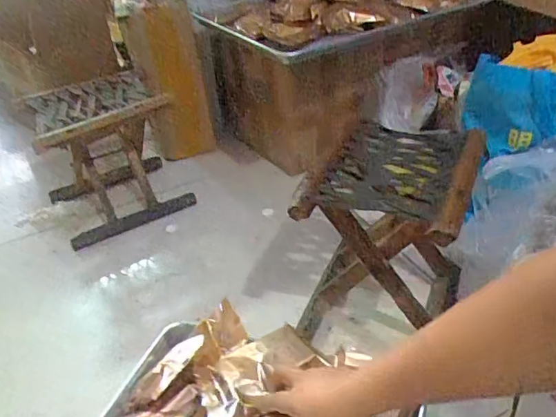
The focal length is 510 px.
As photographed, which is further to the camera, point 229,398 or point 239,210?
point 239,210

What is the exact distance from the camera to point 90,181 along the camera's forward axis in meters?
1.14

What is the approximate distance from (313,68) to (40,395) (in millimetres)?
766

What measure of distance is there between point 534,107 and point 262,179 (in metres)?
0.59

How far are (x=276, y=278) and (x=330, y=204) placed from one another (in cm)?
31.0

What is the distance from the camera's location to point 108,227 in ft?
3.55

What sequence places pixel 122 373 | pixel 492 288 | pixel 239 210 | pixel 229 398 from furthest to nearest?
pixel 239 210 → pixel 122 373 → pixel 229 398 → pixel 492 288

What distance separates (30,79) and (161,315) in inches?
35.12

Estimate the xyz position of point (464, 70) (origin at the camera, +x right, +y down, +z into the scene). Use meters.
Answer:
(0.454, -0.335, 1.233)

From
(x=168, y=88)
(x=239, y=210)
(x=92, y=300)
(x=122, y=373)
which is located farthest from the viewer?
(x=168, y=88)

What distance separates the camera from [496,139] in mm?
849

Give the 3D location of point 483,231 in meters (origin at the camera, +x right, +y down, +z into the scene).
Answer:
(0.305, 0.034, 0.752)

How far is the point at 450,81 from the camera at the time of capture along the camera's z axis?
1249 millimetres

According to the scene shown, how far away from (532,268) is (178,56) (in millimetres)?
1033

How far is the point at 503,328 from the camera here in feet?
1.24

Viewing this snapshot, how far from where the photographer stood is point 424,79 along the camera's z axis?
1.06 m

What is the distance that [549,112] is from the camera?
81.2 centimetres

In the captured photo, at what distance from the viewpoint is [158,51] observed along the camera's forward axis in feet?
3.95

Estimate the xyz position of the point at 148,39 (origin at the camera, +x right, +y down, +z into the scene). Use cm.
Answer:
(-30.5, -40.0, 119.5)

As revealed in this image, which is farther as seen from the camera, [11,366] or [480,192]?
[11,366]

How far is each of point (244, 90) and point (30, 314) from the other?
0.71 m

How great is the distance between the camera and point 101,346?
843 mm

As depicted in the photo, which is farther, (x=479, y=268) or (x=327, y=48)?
(x=327, y=48)
